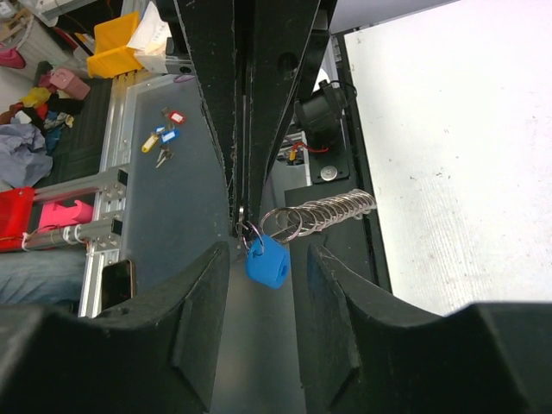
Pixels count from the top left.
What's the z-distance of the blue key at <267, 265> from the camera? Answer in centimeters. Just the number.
16.6
